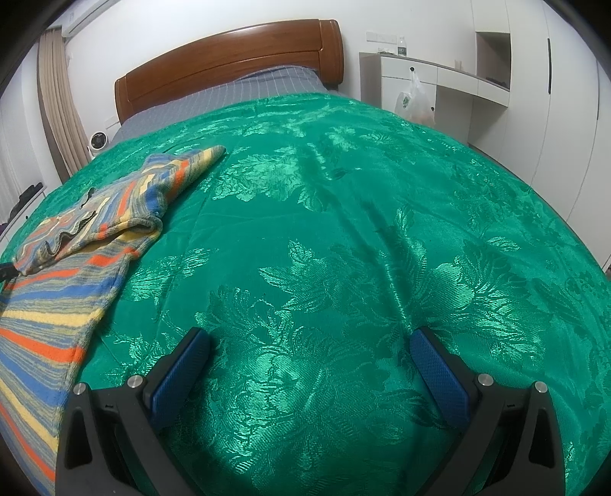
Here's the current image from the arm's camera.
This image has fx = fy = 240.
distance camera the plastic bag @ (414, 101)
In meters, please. The depth is 1.134 meters.
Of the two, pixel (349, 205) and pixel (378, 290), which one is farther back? The farther one is pixel (349, 205).
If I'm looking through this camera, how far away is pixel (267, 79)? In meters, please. It's roughly 1.143 meters from the lens.
